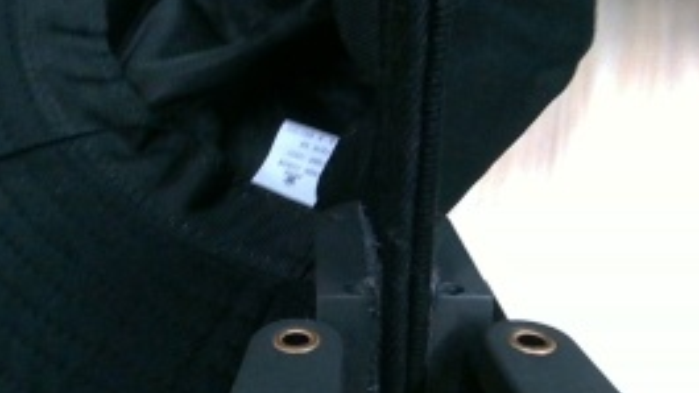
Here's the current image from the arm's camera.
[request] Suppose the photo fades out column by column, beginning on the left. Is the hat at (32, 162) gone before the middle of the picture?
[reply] yes
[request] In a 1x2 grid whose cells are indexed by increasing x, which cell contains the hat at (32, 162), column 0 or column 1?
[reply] column 0
